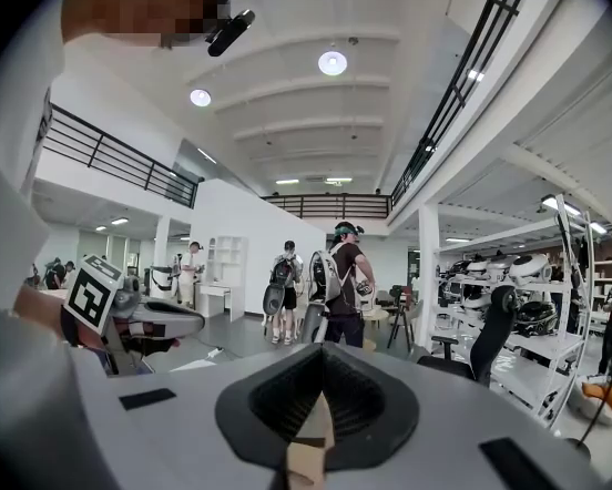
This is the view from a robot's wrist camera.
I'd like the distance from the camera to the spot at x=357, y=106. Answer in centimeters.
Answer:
440.9 cm.
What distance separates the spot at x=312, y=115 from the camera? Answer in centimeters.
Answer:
504.6 cm.
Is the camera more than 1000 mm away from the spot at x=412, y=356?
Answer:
Yep.
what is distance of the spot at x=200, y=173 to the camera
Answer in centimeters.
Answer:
732.1 cm.
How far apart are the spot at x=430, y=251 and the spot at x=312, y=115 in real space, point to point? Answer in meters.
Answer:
5.590 m.
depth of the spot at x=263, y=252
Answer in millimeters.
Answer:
3885 mm.
